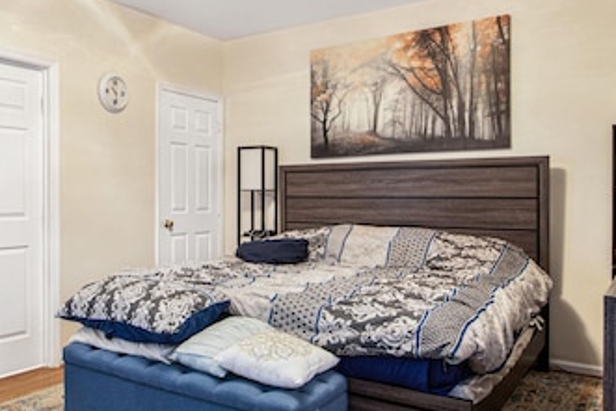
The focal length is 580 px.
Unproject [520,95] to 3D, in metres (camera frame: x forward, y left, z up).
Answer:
(4.01, -1.33, 0.71)

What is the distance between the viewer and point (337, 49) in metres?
4.56

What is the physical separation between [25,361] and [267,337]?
207cm

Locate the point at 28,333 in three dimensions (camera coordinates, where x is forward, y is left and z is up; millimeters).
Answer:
(3476, 1763, -813)

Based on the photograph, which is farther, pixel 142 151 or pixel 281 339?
pixel 142 151

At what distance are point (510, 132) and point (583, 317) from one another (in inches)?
47.8

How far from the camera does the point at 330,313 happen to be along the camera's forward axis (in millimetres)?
2343

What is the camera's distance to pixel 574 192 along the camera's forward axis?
3.88 meters

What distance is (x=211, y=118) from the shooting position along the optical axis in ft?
16.3

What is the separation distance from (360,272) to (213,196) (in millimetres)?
1950

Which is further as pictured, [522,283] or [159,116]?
[159,116]

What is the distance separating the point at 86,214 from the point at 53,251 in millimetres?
359

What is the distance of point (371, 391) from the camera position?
2.25m

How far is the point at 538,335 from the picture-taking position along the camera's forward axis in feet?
11.5

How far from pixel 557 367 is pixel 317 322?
7.32 feet

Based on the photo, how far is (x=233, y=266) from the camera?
3460 millimetres

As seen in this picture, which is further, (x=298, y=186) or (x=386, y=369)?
(x=298, y=186)

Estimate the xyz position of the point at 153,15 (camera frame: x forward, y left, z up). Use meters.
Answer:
(4.26, 1.17, 1.44)

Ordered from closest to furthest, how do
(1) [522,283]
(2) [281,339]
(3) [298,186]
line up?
(2) [281,339]
(1) [522,283]
(3) [298,186]

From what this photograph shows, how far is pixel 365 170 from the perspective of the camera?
4366 mm

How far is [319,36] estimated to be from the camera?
4.65 meters

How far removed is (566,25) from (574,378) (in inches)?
84.0

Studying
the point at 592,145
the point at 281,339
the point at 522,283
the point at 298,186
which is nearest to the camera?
the point at 281,339
